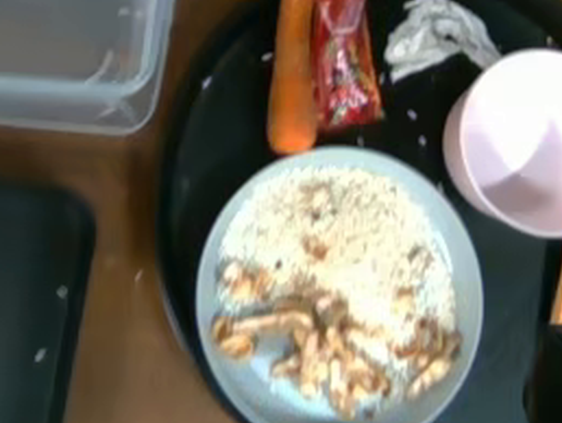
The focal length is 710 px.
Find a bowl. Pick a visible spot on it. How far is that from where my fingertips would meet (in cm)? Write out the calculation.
Where the fingertips would meet: pixel (185, 368), depth ≈ 9.5 cm
Bowl: pixel (299, 421), depth ≈ 43.2 cm
Ahead = object depth - fingertip depth = 43.2 - 9.5 = 33.7 cm
Right of the fingertips ≈ 6.6 cm
Down from the fingertips ≈ 15.3 cm
Total distance = sqrt(ahead^2 + right^2 + down^2) = sqrt(33.7^2 + 6.6^2 + 15.3^2) = 37.6 cm
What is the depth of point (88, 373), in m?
0.430
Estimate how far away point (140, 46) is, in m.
0.380
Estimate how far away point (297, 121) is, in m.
0.449
